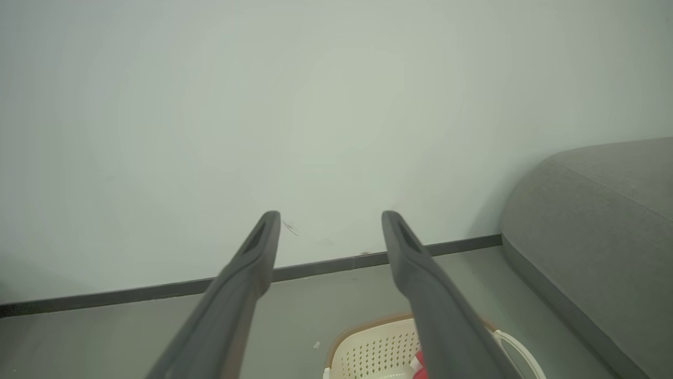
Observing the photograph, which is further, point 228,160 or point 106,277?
point 106,277

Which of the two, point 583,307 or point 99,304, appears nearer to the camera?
point 583,307

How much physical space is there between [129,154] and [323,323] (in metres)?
0.520

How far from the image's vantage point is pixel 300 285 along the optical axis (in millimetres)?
661

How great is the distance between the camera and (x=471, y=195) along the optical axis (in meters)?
0.661

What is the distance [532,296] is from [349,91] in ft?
2.161

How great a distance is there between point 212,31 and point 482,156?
1.971 feet

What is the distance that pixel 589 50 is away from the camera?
505mm

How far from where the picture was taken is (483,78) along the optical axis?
1.654 feet

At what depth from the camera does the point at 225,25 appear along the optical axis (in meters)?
0.393

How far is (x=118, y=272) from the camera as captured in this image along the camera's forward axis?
0.604 meters

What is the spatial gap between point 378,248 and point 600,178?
0.488 meters

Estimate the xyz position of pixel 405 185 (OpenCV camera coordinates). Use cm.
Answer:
(16.2, 0.7, 61.0)

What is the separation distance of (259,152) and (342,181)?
0.187m

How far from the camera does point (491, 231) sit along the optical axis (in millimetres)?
753

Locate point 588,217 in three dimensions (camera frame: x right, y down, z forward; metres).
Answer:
(0.459, 0.064, 0.453)

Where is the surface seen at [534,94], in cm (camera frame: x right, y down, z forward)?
(42.3, -18.7, 53.9)

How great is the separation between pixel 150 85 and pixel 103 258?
1.439 ft

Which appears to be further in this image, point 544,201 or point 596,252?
point 544,201

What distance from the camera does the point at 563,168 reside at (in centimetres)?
51.6

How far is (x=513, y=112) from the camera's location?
55.3cm
